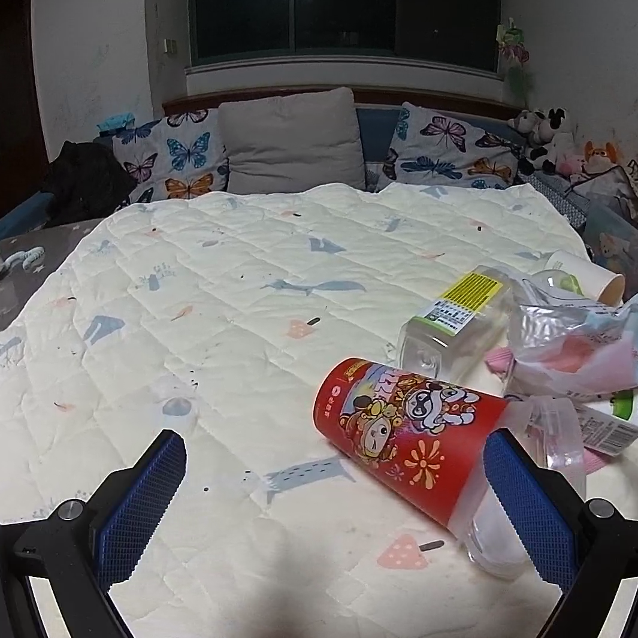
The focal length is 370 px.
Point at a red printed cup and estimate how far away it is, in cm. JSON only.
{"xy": [414, 431], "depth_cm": 17.4}
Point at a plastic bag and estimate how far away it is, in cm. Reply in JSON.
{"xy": [573, 347], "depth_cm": 17.1}
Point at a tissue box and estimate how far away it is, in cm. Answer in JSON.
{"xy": [613, 423], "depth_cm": 17.9}
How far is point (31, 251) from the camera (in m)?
0.492
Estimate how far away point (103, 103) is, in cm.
139.8
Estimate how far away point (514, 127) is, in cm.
144.9
